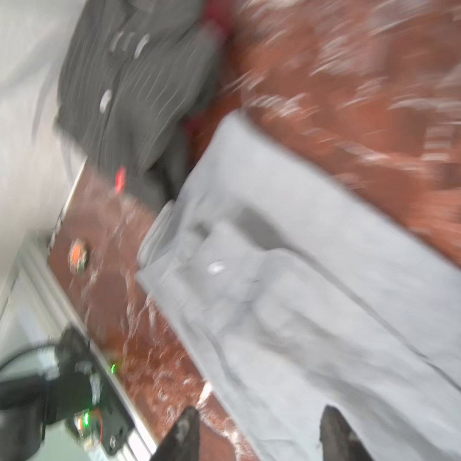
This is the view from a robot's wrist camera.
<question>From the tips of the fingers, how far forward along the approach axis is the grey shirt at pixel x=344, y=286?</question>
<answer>The forward offset of the grey shirt at pixel x=344, y=286 from the gripper's fingertips along the gripper's pointing direction is 6.7 inches.</answer>
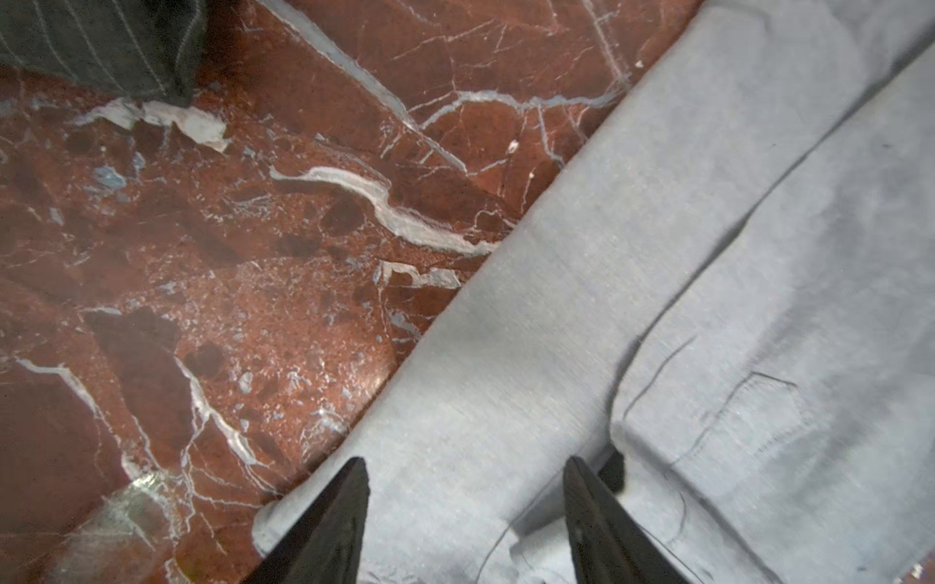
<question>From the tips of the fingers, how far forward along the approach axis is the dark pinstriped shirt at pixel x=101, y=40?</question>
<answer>The forward offset of the dark pinstriped shirt at pixel x=101, y=40 from the gripper's fingertips along the gripper's pointing direction is 2.0 inches.</answer>
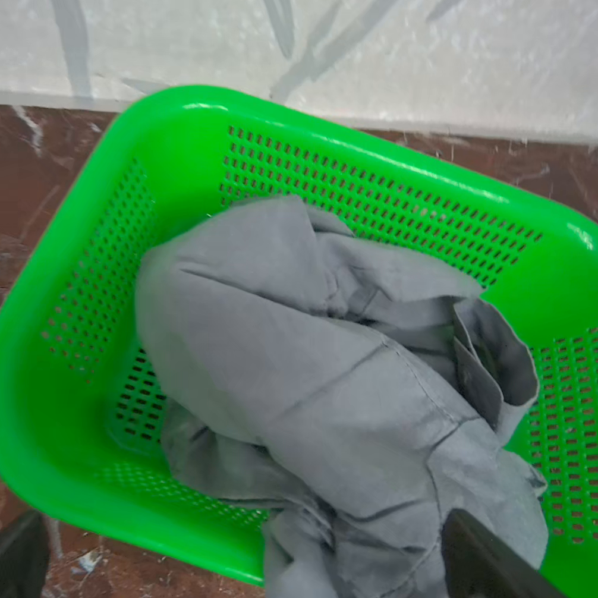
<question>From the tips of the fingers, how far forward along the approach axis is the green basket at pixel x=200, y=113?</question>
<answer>The forward offset of the green basket at pixel x=200, y=113 from the gripper's fingertips along the gripper's pointing direction is 9.8 inches.</answer>
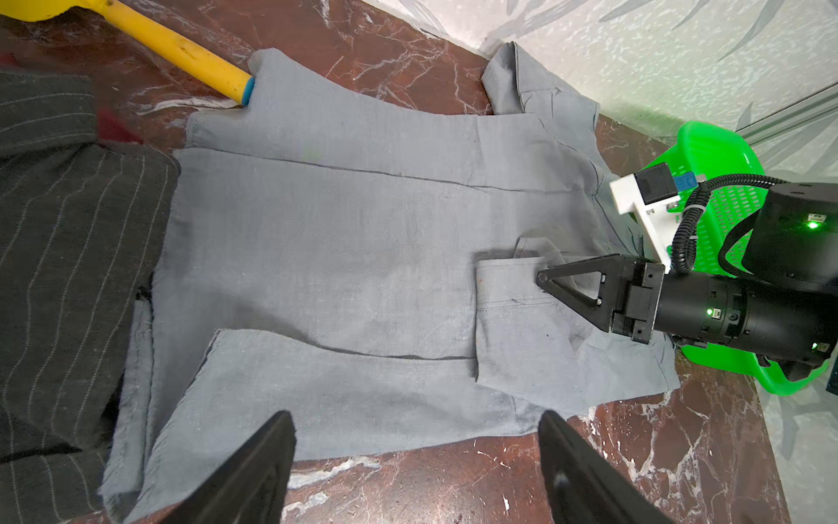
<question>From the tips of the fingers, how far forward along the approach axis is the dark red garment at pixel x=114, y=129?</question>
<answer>The forward offset of the dark red garment at pixel x=114, y=129 from the gripper's fingertips along the gripper's pointing direction is 6.7 inches.</answer>
